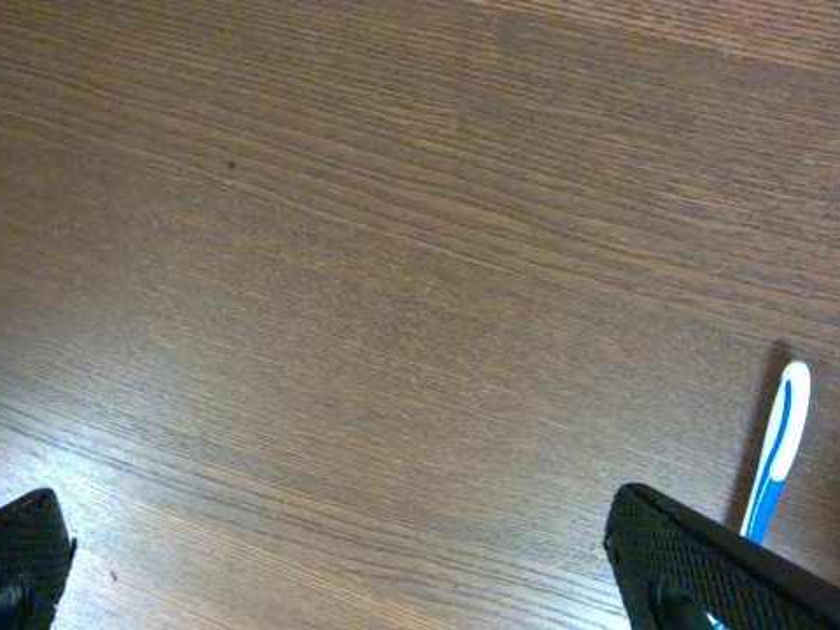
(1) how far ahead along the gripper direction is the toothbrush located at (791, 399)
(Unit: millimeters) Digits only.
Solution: 122
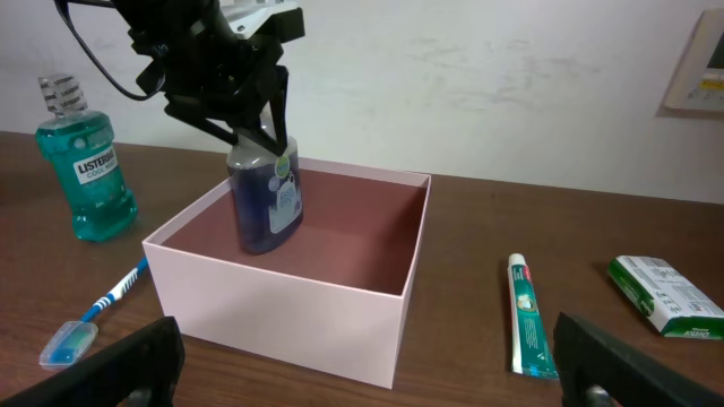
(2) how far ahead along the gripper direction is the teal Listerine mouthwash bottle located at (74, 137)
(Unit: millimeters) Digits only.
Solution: 284
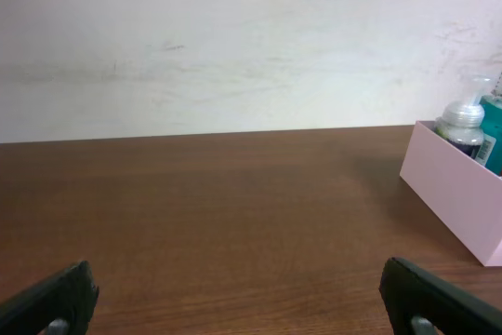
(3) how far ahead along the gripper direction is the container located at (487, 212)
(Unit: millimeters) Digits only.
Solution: 191
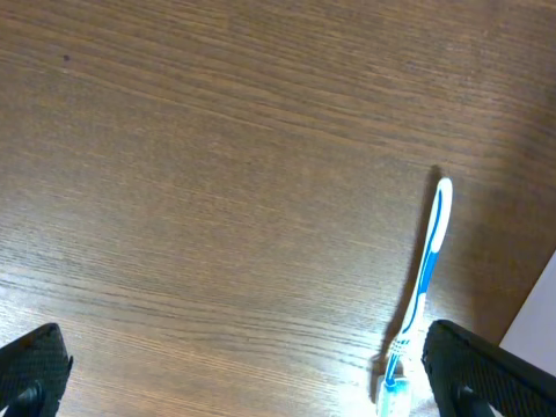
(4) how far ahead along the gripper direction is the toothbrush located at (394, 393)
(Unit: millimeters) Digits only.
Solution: 121
